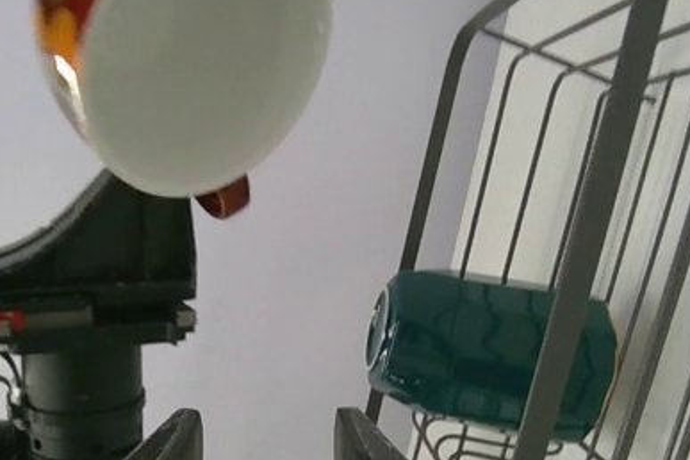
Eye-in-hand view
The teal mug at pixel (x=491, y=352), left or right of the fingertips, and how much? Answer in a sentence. The side offset from the fingertips to the teal mug at pixel (x=491, y=352) works out to 10.5 cm to the right.
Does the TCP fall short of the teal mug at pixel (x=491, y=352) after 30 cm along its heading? No.
